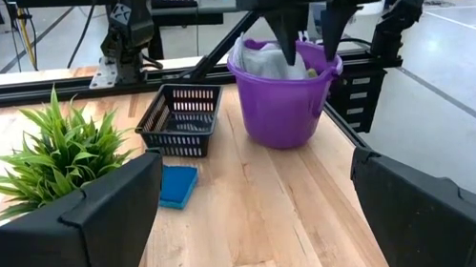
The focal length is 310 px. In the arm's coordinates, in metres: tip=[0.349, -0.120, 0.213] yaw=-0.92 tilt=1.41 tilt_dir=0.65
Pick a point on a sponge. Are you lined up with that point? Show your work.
Sponge: at (178, 183)
Spot straight below the gripper: below the picture
Gap right in the picture ≈ -0.082 m
Gap up in the picture ≈ 0.218 m
Picture right, in the arm's axes = (cos(yaw), sin(yaw)) = (cos(-0.92), sin(-0.92)) = (0.606, -0.796)
Picture up, in the arm's axes = (-sin(yaw), cos(yaw)) = (0.796, 0.606)
Move = gap right · picture right + gap up · picture up = -0.082 · (0.606, -0.796) + 0.218 · (0.796, 0.606) = (0.124, 0.197) m
Goal = tip + move = (0.349, -0.120) + (0.124, 0.197) = (0.473, 0.077) m
Length of the move = √(0.124² + 0.197²) = 0.233 m
Lined up (within 0.02 m)? 0.233 ≥ 0.02, so no
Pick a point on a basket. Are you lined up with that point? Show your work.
Basket: at (192, 124)
Spot straight below the gripper: below the picture
Gap right in the picture ≈ -0.083 m
Gap up in the picture ≈ 0.375 m
Picture right, in the arm's axes = (cos(yaw), sin(yaw)) = (cos(-0.92), sin(-0.92)) = (0.606, -0.796)
Picture up, in the arm's axes = (-sin(yaw), cos(yaw)) = (0.796, 0.606)
Move = gap right · picture right + gap up · picture up = -0.083 · (0.606, -0.796) + 0.375 · (0.796, 0.606) = (0.248, 0.293) m
Goal = tip + move = (0.349, -0.120) + (0.248, 0.293) = (0.597, 0.173) m
Length of the move = √(0.248² + 0.293²) = 0.384 m
Lined up (within 0.02 m)? 0.384 ≥ 0.02, so no
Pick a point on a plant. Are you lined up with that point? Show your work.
Plant: at (69, 156)
Spot straight below the gripper: below the picture
Gap right in the picture ≈ -0.154 m
Gap up in the picture ≈ 0.128 m
Picture right, in the arm's axes = (cos(yaw), sin(yaw)) = (cos(-0.92), sin(-0.92)) = (0.606, -0.796)
Picture up, in the arm's axes = (-sin(yaw), cos(yaw)) = (0.796, 0.606)
Move = gap right · picture right + gap up · picture up = -0.154 · (0.606, -0.796) + 0.128 · (0.796, 0.606) = (0.009, 0.200) m
Goal = tip + move = (0.349, -0.120) + (0.009, 0.200) = (0.358, 0.080) m
Length of the move = √(0.009² + 0.200²) = 0.200 m
Lined up (within 0.02 m)? 0.200 ≥ 0.02, so no
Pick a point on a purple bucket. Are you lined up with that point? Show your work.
Purple bucket: at (282, 103)
Spot straight below the gripper: below the picture
Gap right in the picture ≈ 0.059 m
Gap up in the picture ≈ 0.288 m
Picture right, in the arm's axes = (cos(yaw), sin(yaw)) = (cos(-0.92), sin(-0.92)) = (0.606, -0.796)
Picture up, in the arm's axes = (-sin(yaw), cos(yaw)) = (0.796, 0.606)
Move = gap right · picture right + gap up · picture up = 0.059 · (0.606, -0.796) + 0.288 · (0.796, 0.606) = (0.265, 0.128) m
Goal = tip + move = (0.349, -0.120) + (0.265, 0.128) = (0.614, 0.008) m
Length of the move = √(0.265² + 0.128²) = 0.294 m
Lined up (within 0.02 m)? 0.294 ≥ 0.02, so no
